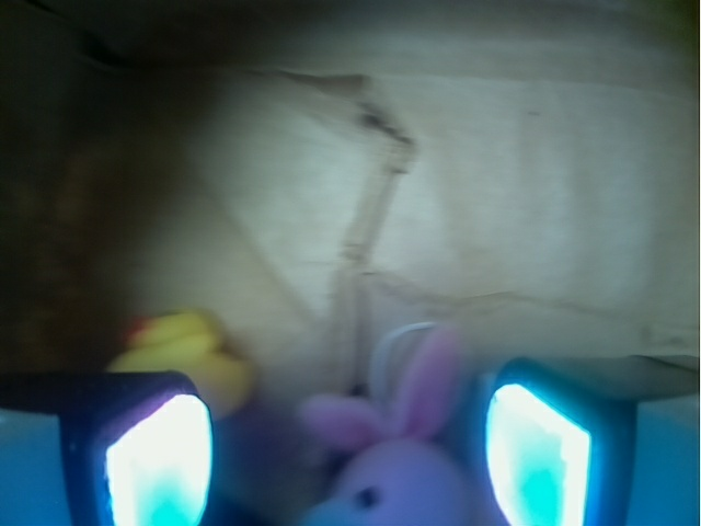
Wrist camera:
(1) Distance of the point at (466, 377) from the lens? Measure in centimetres.
Solution: About 9.5cm
(2) Along the viewing direction, how far away is the point at (512, 244)? Measure in centimetres.
Solution: About 9.5cm
(3) Camera distance of the point at (532, 153)? Measure in centimetres.
Solution: About 9.5cm
